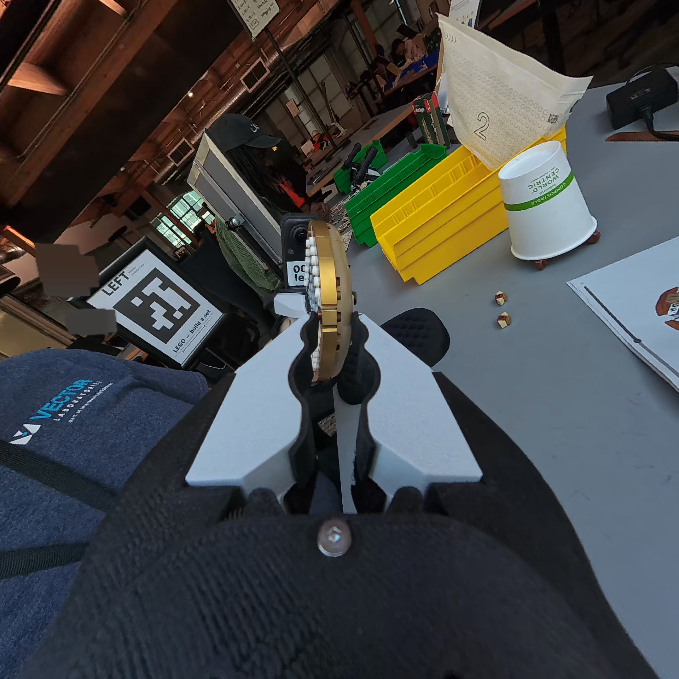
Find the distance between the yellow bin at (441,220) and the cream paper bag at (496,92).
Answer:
Estimated: 193 mm.
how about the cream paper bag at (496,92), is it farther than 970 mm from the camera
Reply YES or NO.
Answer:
NO
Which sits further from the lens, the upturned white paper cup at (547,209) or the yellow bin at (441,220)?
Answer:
The yellow bin is the more distant one.
